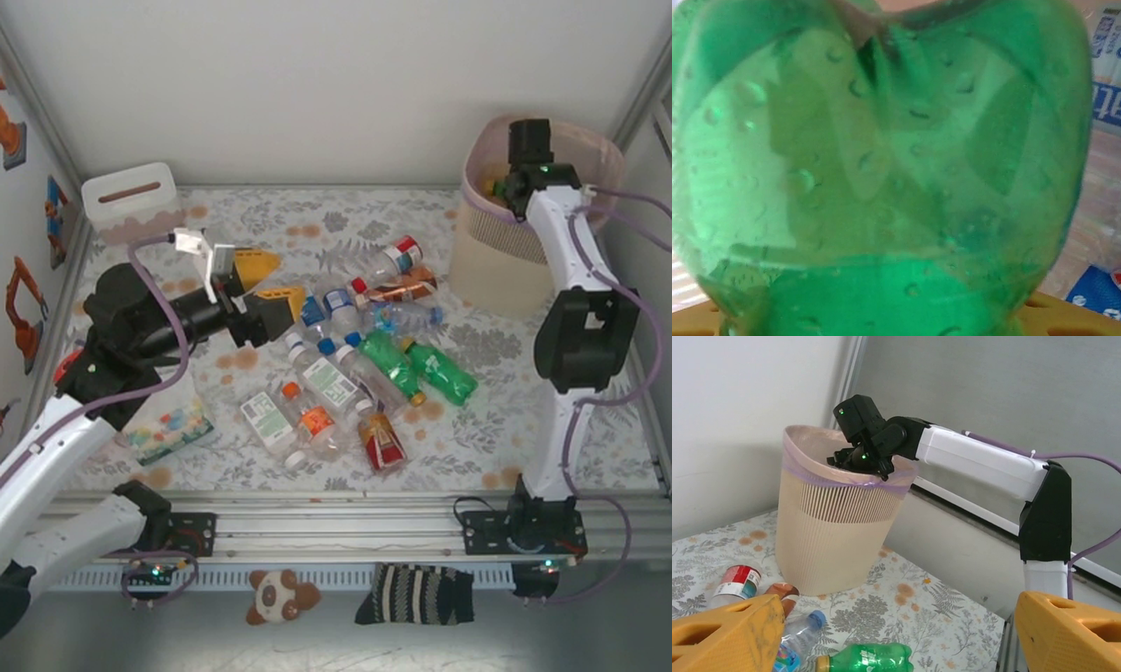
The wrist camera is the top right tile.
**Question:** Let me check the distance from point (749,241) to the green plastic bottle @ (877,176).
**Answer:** 2.2cm

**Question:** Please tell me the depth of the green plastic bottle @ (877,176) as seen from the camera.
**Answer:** 6.4cm

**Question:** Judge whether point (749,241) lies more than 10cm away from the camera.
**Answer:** no

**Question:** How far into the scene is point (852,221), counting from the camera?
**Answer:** 6.2cm

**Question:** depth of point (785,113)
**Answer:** 6.1cm

